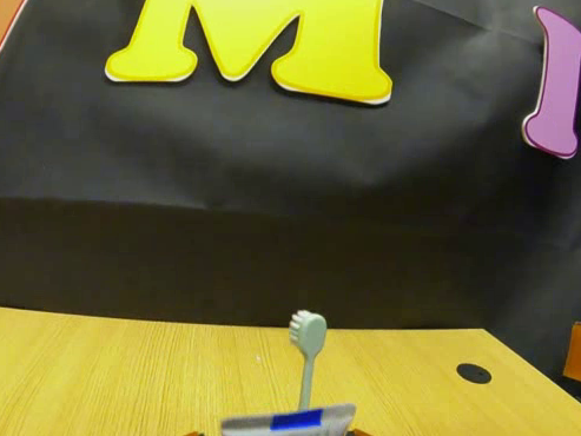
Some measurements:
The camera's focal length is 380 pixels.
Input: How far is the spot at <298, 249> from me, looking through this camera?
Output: 47.8 cm
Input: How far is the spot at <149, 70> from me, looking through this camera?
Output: 40.1 cm
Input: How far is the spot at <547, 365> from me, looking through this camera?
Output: 64.5 cm
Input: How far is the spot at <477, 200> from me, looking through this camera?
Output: 50.4 cm
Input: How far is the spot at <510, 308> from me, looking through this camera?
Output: 57.2 cm
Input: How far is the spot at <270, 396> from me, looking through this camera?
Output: 34.9 cm
